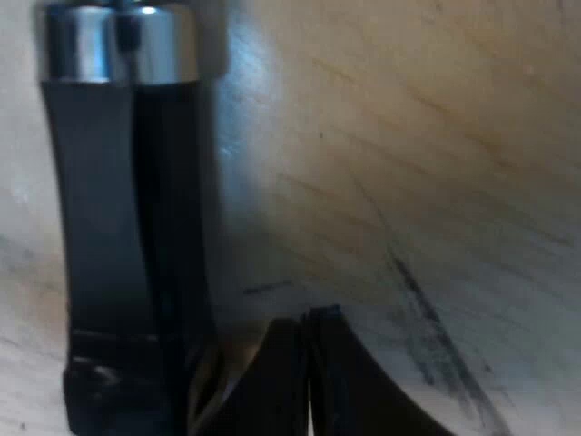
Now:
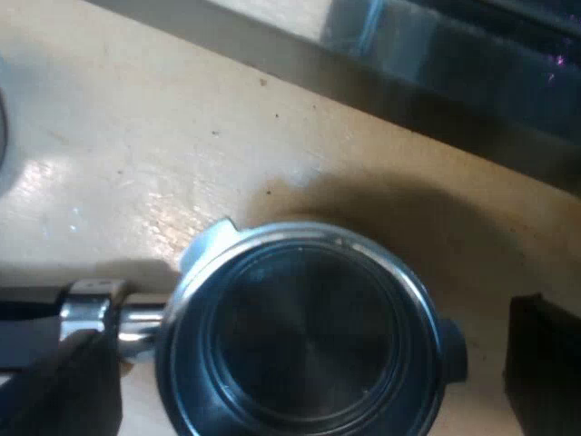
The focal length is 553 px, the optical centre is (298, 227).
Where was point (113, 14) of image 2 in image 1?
out of view
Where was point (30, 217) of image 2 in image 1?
out of view
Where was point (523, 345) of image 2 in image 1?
on the gripper
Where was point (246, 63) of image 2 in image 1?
out of view
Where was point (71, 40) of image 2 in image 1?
out of view
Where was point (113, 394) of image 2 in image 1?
on the gripper
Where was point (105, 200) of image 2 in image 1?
out of view
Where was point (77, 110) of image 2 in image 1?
out of view
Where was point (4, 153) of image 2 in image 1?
out of view
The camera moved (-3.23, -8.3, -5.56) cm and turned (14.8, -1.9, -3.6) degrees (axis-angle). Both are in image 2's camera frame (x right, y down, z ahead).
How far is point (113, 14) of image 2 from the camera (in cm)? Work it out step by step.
Same point in image 1: out of view, so can't triangulate
Estimated depth ≈ 14.3 cm
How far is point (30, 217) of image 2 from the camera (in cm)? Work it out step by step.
Same point in image 1: out of view, so can't triangulate
Estimated depth ≈ 15.6 cm
